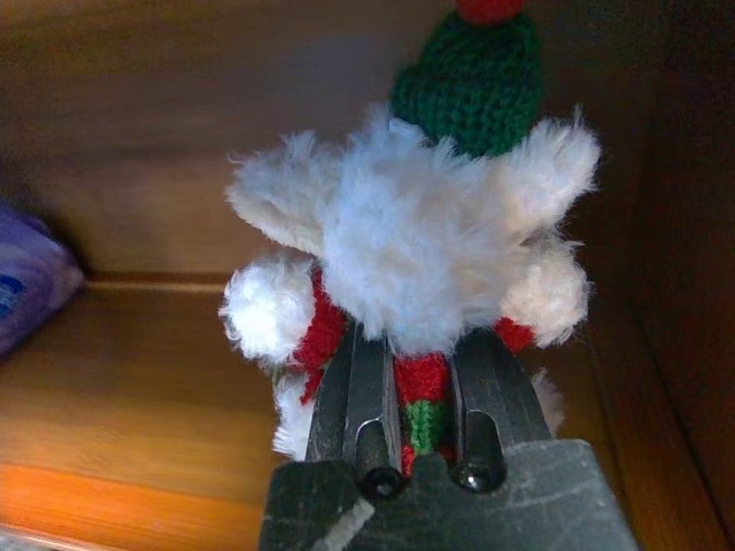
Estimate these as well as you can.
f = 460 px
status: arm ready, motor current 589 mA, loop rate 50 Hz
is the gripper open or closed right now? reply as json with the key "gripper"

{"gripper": "open"}

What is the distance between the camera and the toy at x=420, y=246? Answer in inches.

~3.0 in

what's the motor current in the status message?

the motor current is 589 mA.

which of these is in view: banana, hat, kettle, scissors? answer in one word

hat

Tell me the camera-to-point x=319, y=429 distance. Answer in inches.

~2.8 in

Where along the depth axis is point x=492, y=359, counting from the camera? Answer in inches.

~3.0 in

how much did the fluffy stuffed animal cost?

can't tell from a photo

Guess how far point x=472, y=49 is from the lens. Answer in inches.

~3.8 in

